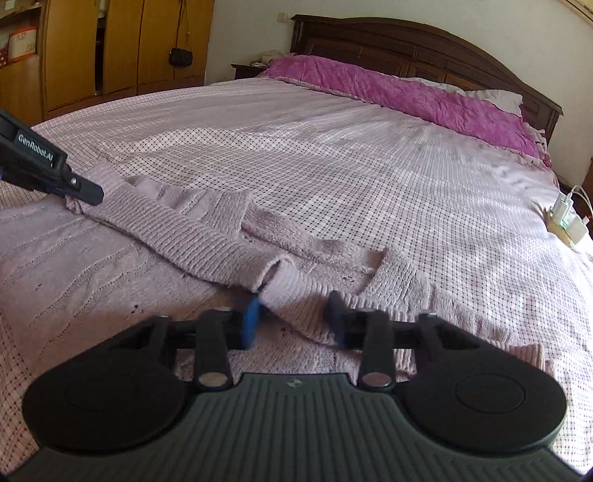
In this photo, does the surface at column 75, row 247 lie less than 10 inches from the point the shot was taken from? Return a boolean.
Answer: True
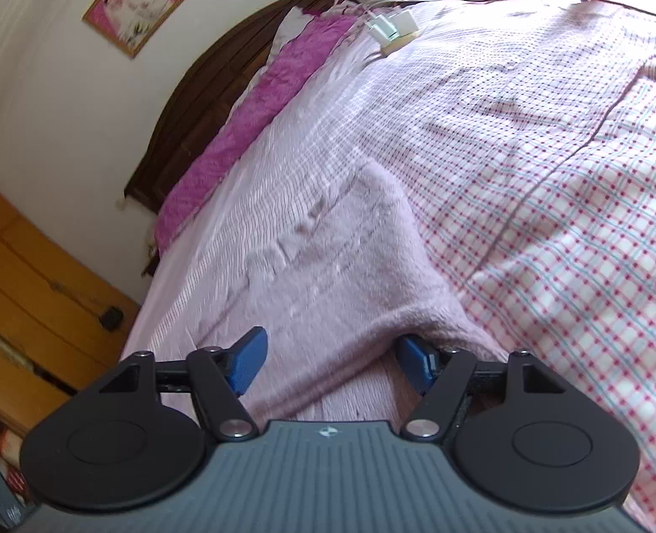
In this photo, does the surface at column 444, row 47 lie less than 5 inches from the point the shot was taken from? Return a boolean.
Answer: False
